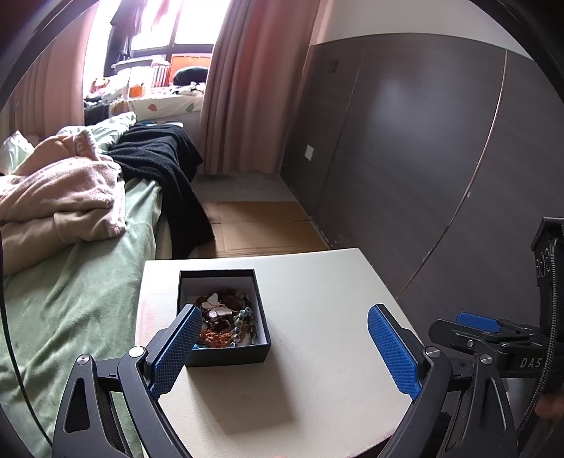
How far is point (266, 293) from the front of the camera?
1.105 feet

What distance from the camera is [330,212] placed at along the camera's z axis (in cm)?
114.7

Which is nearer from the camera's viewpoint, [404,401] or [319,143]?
[404,401]

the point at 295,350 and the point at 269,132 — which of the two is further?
the point at 269,132

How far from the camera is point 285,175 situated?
66.87 inches

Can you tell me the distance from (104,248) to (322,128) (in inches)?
48.44

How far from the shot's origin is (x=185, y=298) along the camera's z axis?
10.67 inches

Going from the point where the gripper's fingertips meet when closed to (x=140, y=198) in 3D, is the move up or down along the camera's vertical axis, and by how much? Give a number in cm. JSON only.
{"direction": "up", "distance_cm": 15.2}

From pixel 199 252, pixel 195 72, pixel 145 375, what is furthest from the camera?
pixel 195 72

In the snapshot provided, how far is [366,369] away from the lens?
0.844 feet

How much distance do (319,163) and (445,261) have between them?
903mm

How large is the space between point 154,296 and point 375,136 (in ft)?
3.085

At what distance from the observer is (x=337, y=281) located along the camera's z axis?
0.384m

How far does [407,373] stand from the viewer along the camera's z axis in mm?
64

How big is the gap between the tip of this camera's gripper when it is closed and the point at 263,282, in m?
0.226

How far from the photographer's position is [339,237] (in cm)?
109.1

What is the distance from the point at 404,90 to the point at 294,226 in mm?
936

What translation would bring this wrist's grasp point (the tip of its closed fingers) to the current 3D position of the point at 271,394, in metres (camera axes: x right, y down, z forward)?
(-0.014, 0.144, 0.085)

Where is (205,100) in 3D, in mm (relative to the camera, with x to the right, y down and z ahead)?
(-506, -936, 1113)

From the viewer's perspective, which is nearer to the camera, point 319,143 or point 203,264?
point 203,264

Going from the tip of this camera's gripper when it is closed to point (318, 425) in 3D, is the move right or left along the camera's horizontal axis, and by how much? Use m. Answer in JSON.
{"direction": "right", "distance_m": 0.041}

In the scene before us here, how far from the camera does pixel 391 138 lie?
27.72 inches

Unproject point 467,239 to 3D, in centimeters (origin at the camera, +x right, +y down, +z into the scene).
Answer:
(53.7, -1.5, 46.6)

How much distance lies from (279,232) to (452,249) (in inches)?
34.36

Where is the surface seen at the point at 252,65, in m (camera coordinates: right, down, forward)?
(-0.206, -1.203, 1.069)

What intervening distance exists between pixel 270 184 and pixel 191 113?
82.7 cm

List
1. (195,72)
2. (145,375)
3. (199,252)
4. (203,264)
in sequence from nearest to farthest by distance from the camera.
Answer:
(145,375)
(203,264)
(199,252)
(195,72)
